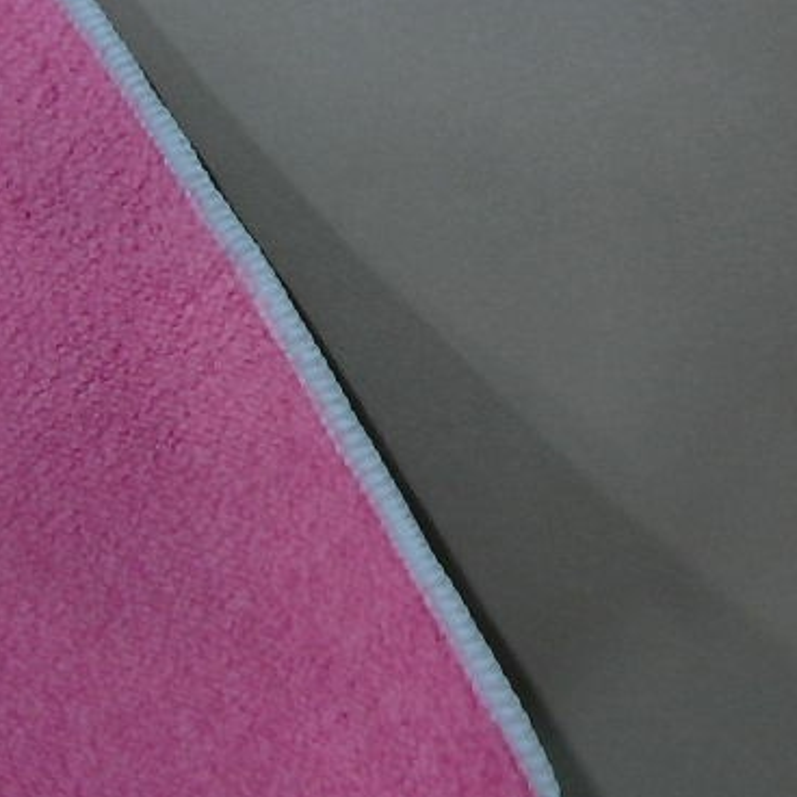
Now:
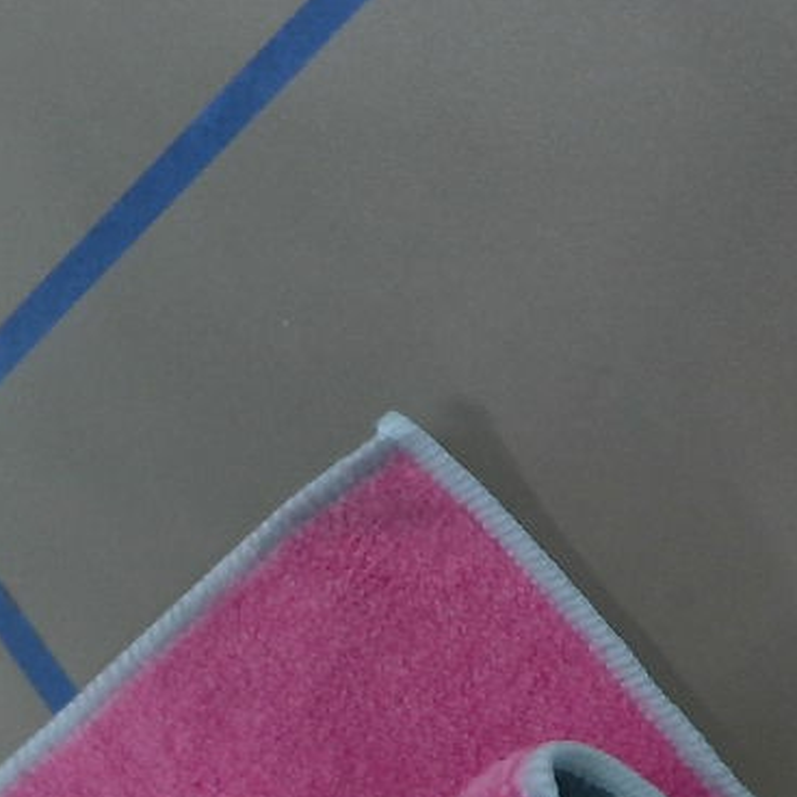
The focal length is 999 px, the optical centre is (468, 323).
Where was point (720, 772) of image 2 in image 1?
[462, 615]
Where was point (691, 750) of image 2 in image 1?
[433, 590]
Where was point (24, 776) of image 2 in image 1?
out of view
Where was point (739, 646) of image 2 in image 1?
[490, 477]
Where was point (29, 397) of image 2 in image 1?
out of view
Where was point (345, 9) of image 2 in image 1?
out of view
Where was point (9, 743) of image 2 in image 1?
out of view
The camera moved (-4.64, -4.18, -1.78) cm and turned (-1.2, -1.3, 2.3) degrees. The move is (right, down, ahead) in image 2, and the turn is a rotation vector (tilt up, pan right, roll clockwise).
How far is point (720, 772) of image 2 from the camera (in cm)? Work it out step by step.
Match in image 1: (462, 615)
Lens distortion: small
Without the rotation = (462, 615) rotated by (1.2, 1.3, -2.3) degrees = (496, 592)
Disparity in x = 496 - 720 = -224 px
Pixels from centre = 496 - 468 = 28 px
Depth = (focal length * move right - pixels from centre * move ahead) / disparity = (999 * (-4.64) - 28 * (-1.78)) / (-224) = (-4635.36 - (-49.84)) / (-224) = -4585.52 / (-224) = 20.5 cm
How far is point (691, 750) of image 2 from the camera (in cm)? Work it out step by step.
Match in image 1: (433, 590)
Lens distortion: small
Without the rotation = (433, 590) rotated by (1.2, 1.3, -2.3) degrees = (466, 568)
Disparity in x = 466 - 691 = -225 px
Pixels from centre = 466 - 468 = -2 px
Depth = (focal length * move right - pixels from centre * move ahead) / disparity = (999 * (-4.64) - (-2) * (-1.78)) / (-225) = (-4635.36 - 3.56) / (-225) = -4638.92 / (-225) = 20.6 cm
